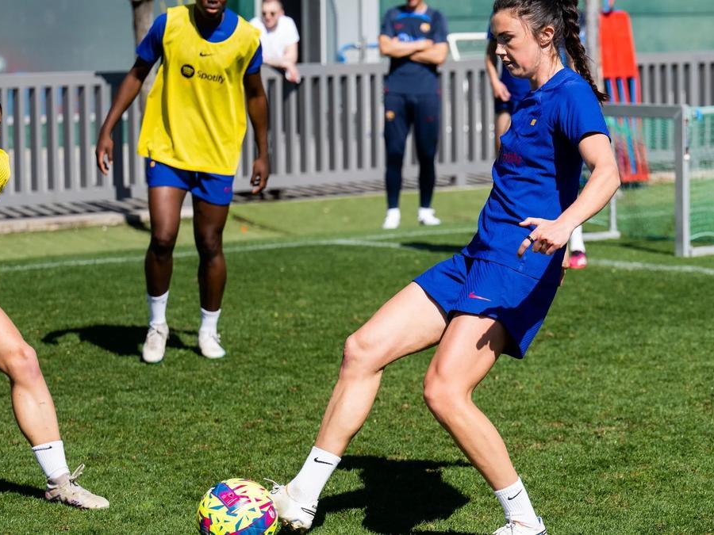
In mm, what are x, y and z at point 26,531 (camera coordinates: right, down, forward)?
(-1194, 955, 5012)

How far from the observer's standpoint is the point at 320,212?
15174 mm

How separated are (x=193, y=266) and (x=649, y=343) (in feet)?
14.4

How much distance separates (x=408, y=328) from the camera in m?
4.82

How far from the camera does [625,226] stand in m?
13.4

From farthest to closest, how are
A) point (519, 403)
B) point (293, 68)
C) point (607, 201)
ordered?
point (293, 68) > point (519, 403) > point (607, 201)

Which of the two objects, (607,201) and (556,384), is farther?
(556,384)

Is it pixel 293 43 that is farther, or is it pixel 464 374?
pixel 293 43

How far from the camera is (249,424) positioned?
256 inches

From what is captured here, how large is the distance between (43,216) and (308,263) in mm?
4260

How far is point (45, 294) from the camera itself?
32.7ft

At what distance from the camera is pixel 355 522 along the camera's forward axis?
5.10 metres

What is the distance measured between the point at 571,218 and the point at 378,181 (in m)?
13.3

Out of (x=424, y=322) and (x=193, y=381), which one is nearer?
(x=424, y=322)

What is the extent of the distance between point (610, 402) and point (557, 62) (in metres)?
2.58

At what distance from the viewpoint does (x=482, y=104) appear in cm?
1688

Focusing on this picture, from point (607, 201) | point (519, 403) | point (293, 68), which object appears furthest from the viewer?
point (293, 68)

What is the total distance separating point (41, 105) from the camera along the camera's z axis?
47.0 ft

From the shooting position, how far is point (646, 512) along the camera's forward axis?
5.18m

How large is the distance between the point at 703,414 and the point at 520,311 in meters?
2.27

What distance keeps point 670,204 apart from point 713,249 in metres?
2.77

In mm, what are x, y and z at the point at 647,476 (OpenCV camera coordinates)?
(1163, 838, 5616)

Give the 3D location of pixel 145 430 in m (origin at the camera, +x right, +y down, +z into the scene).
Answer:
(-0.97, 0.75, 6.40)
